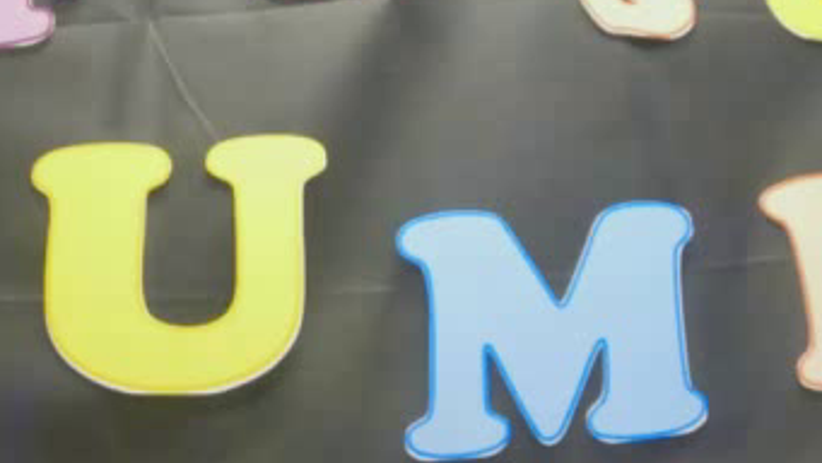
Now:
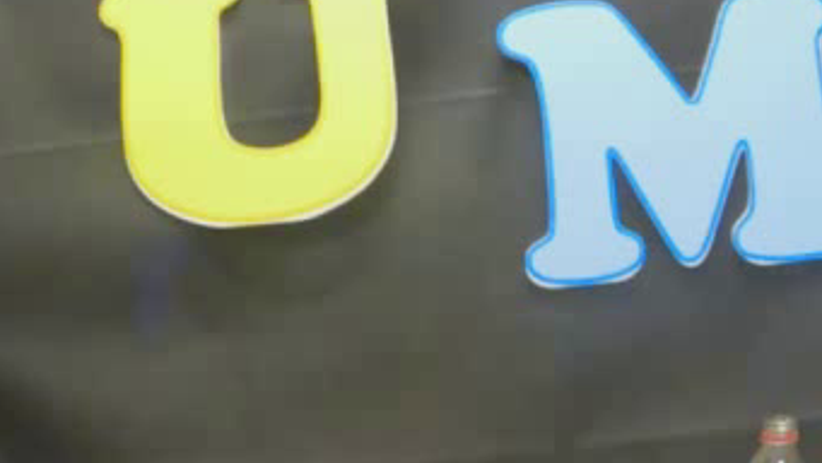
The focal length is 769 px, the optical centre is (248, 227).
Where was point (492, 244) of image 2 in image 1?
[377, 421]
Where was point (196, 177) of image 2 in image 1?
[113, 346]
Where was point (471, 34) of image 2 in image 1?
[374, 235]
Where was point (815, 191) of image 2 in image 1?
[662, 382]
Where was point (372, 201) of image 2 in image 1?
[274, 379]
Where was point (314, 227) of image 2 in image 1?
[219, 400]
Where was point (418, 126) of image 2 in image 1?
[320, 315]
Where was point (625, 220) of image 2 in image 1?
[494, 405]
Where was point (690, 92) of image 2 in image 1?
[560, 297]
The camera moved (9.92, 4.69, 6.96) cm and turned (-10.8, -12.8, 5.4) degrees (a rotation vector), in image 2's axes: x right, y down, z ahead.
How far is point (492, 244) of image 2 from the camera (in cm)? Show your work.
Same point in image 1: (377, 421)
Lens distortion: too large to triangulate
Estimated depth ~ 70.2 cm
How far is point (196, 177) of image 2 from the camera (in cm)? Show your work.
Same point in image 1: (113, 346)
Lens distortion: too large to triangulate
Estimated depth ~ 79.5 cm
